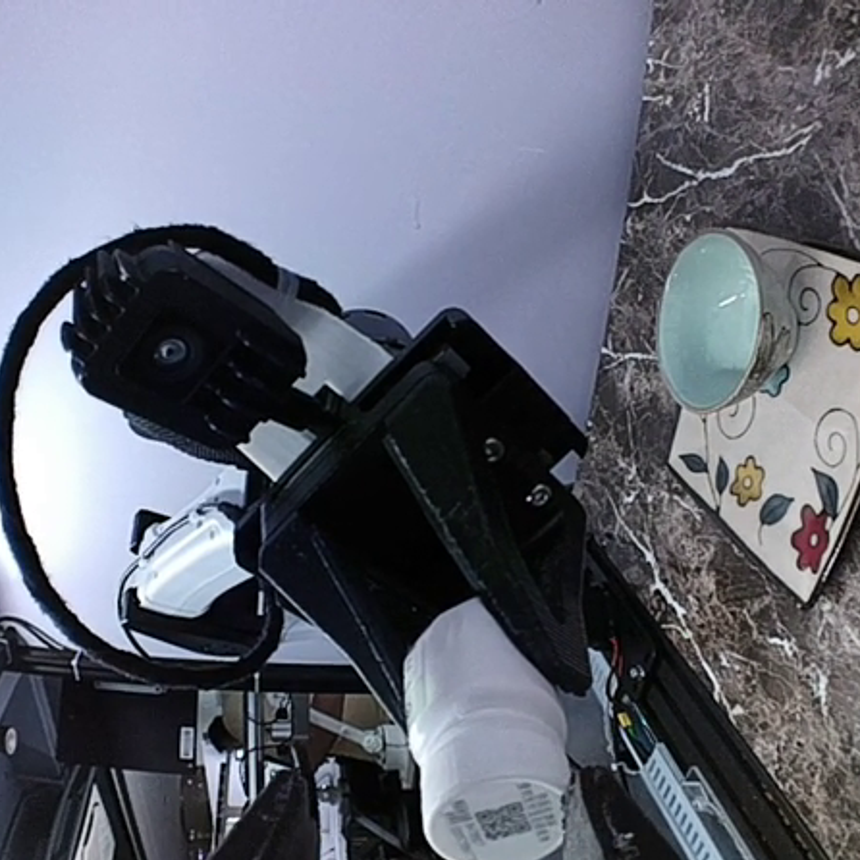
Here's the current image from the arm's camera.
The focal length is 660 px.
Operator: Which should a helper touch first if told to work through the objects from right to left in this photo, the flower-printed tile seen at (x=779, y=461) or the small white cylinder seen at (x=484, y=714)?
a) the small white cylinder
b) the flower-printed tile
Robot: b
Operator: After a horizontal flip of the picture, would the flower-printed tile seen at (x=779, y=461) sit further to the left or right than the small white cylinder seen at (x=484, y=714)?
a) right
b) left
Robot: b
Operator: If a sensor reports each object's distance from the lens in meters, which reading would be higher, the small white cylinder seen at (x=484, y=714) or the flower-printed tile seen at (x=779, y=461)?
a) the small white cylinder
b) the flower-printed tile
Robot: b
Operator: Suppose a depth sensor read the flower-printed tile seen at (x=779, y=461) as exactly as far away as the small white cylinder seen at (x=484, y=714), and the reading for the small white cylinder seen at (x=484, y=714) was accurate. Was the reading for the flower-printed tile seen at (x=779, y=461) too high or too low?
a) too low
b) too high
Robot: a
